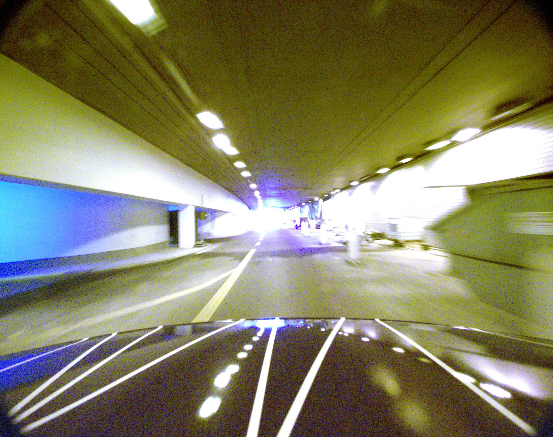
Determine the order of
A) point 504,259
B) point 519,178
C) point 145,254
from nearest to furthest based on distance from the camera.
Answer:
point 504,259, point 519,178, point 145,254

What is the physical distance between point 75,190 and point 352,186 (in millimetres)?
17787

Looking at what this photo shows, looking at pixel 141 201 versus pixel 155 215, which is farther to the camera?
pixel 155 215

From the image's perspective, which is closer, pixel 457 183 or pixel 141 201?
pixel 141 201

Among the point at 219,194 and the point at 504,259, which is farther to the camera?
the point at 219,194

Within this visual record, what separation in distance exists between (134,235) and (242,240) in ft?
26.0

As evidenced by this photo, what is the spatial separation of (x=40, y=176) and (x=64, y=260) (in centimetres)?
456

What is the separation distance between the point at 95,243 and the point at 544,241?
37.1 ft

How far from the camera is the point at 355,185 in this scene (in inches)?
681

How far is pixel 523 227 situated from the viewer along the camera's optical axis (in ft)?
8.82

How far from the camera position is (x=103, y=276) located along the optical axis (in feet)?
21.0

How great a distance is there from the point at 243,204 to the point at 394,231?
24.5m

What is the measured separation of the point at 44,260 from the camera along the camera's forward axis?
647 cm

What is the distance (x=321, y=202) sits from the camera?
28.2 meters

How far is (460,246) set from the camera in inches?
143

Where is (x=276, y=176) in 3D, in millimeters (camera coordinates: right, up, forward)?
(-78, 2850, 12432)

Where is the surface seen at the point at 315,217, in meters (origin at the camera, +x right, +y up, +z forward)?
(6.15, 0.43, 31.22)

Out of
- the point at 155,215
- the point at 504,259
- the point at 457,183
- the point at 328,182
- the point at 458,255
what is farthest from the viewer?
the point at 328,182

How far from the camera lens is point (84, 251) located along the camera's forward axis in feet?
23.2

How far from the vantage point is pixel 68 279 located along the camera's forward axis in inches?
240

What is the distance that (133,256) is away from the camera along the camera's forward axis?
844 cm

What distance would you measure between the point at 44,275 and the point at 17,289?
0.83 meters

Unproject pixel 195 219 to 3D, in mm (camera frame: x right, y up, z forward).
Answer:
(-4752, 91, 11238)
